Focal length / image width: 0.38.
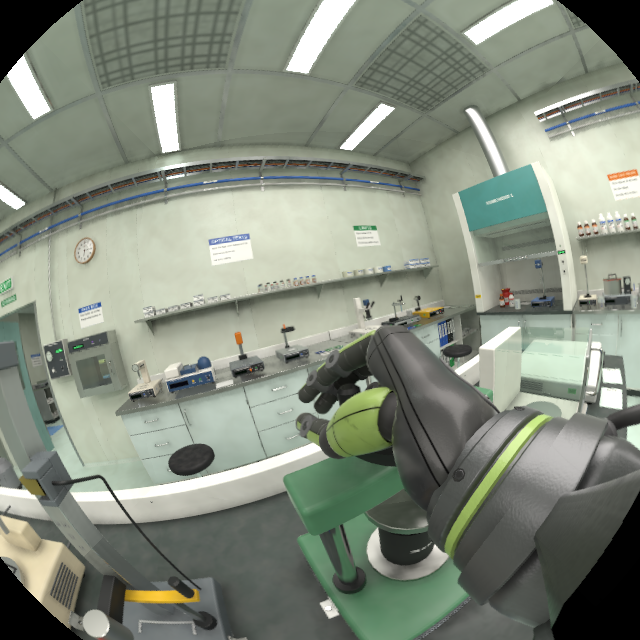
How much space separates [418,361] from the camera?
0.318 feet

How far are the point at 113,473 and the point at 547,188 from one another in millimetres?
5279

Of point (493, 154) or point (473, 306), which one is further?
point (473, 306)

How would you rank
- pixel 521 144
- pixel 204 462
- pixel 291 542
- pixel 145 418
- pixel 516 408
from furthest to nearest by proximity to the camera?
pixel 521 144 > pixel 145 418 > pixel 204 462 > pixel 291 542 > pixel 516 408

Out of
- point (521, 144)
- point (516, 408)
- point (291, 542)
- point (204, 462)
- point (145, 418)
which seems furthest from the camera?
point (521, 144)

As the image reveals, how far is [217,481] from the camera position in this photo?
47.7 cm

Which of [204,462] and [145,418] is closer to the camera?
[204,462]

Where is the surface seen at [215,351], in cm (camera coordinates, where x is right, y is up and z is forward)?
(-109.5, -33.0, 234.0)

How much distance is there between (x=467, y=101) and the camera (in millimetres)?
1683

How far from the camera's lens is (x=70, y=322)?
161.3cm

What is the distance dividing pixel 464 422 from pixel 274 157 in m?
3.000

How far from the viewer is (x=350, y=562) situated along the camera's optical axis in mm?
181

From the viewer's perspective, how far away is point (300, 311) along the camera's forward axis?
272.4cm

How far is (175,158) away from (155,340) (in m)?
2.152

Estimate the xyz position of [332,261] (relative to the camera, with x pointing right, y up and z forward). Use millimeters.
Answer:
(154, 719, 2888)

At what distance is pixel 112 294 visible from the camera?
6.093 feet

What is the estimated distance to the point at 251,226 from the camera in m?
2.481

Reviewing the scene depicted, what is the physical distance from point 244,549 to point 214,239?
2598mm

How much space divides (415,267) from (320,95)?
2572mm

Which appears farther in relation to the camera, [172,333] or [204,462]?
[172,333]

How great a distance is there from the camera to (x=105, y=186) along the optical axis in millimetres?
1551

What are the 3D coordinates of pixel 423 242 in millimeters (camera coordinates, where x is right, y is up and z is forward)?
(1709, 1280, 3572)

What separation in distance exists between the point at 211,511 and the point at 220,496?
6.7 cm
